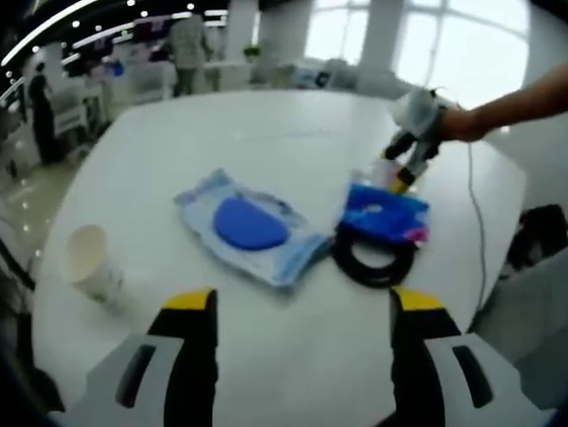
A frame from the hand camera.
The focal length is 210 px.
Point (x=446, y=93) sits 63.3 inches from the camera.
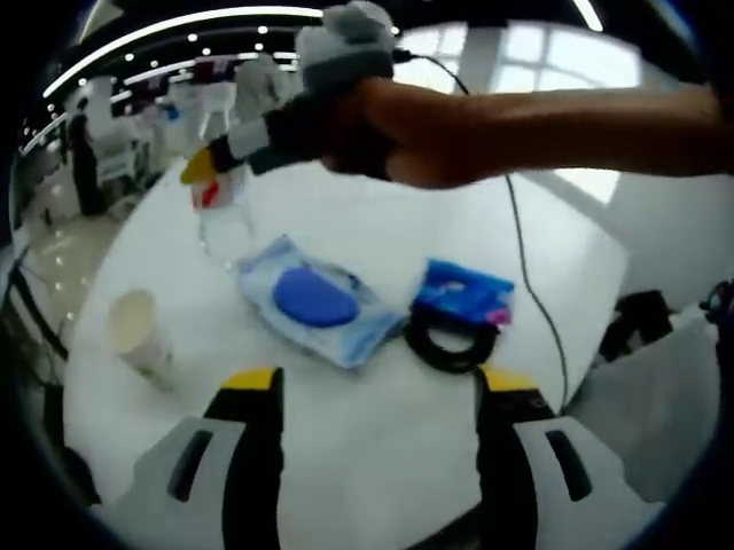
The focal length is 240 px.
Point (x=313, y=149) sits 6.0 inches from the camera.
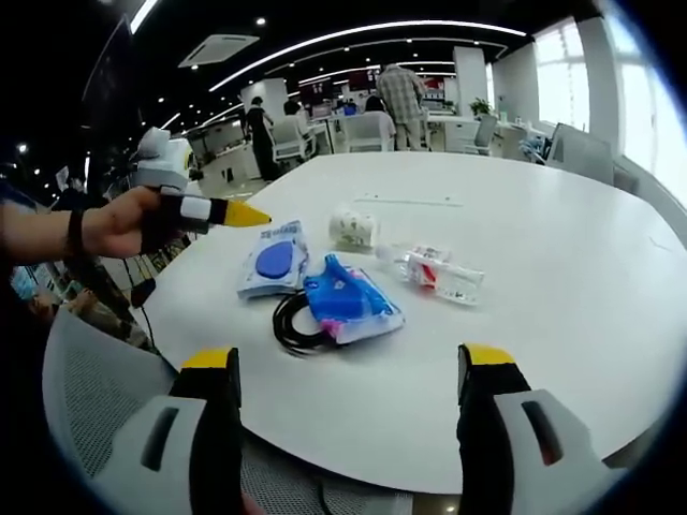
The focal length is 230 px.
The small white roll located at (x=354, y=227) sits 15.8 inches from the camera.
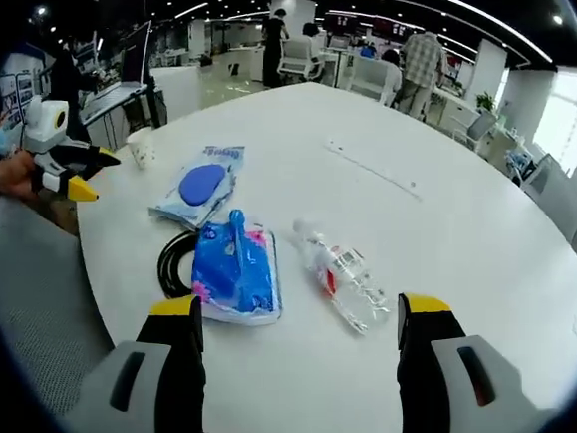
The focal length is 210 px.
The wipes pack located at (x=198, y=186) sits 13.6 inches from the camera.
